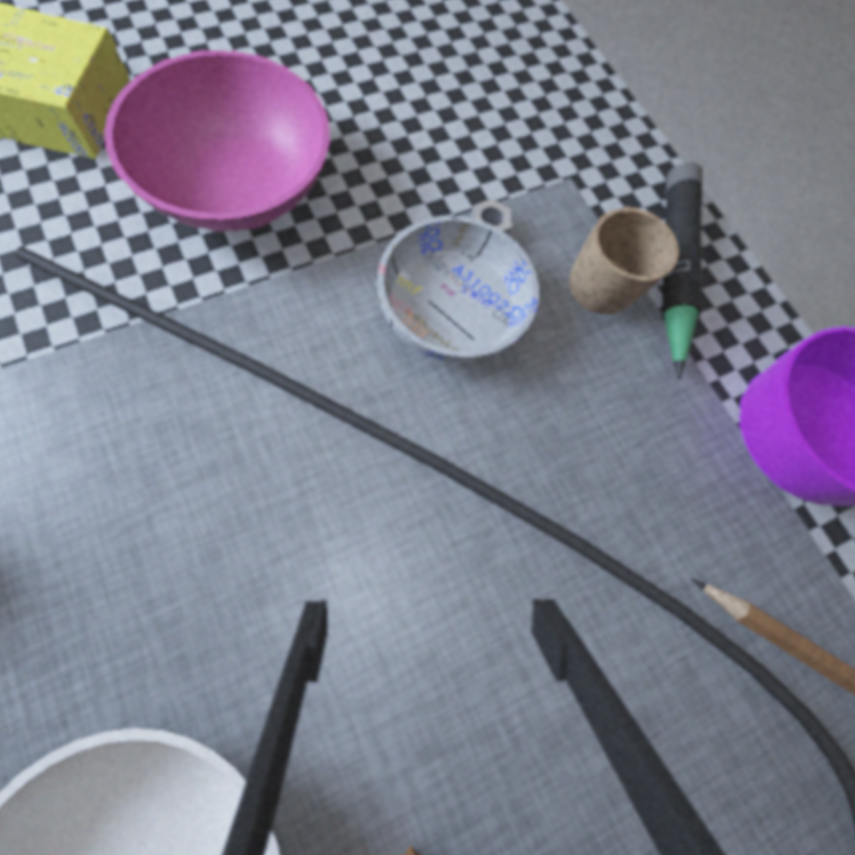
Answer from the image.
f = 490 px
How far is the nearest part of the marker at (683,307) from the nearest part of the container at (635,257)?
Approximately 11 mm.
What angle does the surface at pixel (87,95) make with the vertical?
Approximately 1°.
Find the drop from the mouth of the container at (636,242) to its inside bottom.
Approximately 30 mm.
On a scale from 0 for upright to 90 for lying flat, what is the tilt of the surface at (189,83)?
Approximately 25°.
